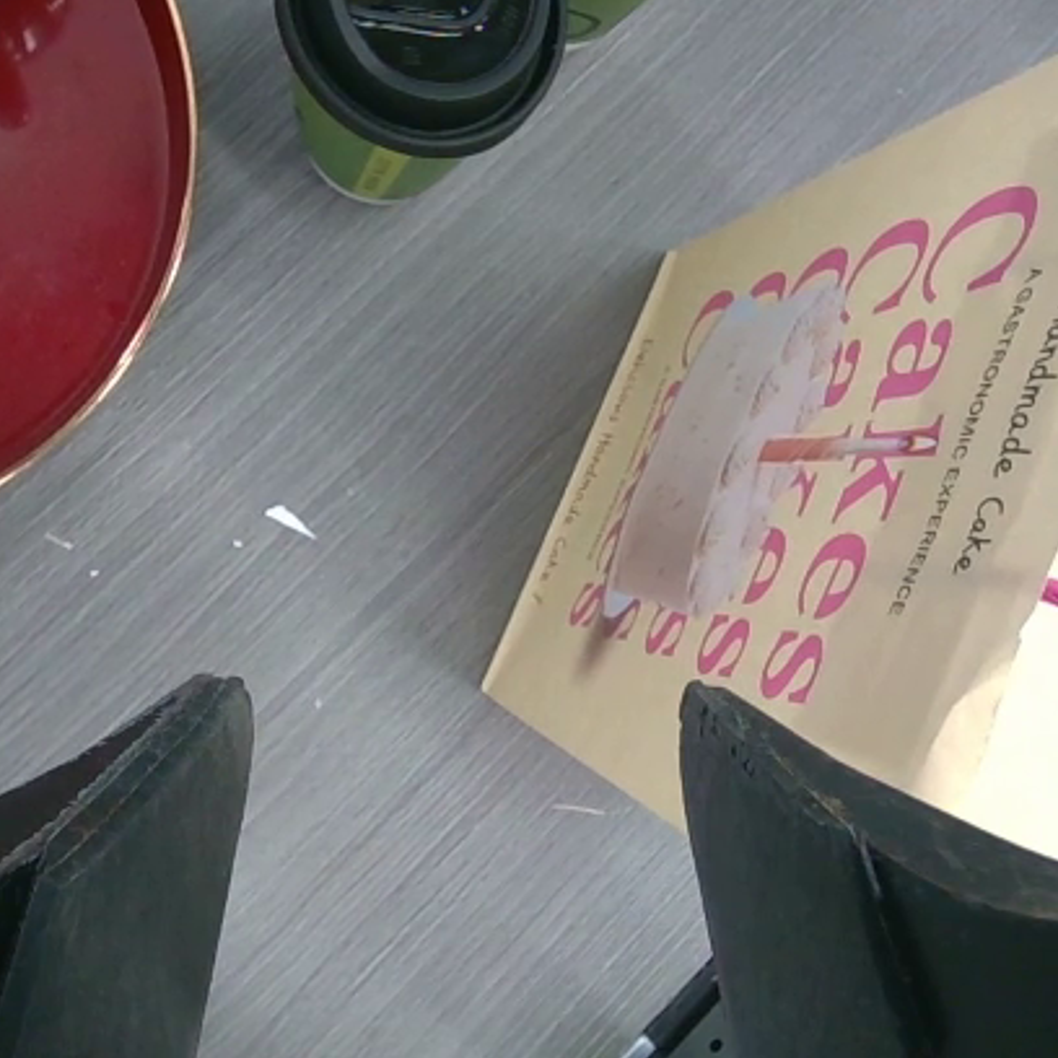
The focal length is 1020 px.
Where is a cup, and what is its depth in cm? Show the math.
Location: (421, 50)
Edge pixels: (294, 76), (553, 76)
Apparent size = 553 - 294 = 259 px
Physical size ≈ 7.9 cm
Distance from the camera = focal length × physical size / apparent size = 1020 × 7.9 / 259 = 31.1 cm
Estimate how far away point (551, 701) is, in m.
0.364
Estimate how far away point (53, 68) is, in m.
0.375
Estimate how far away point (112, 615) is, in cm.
39.8
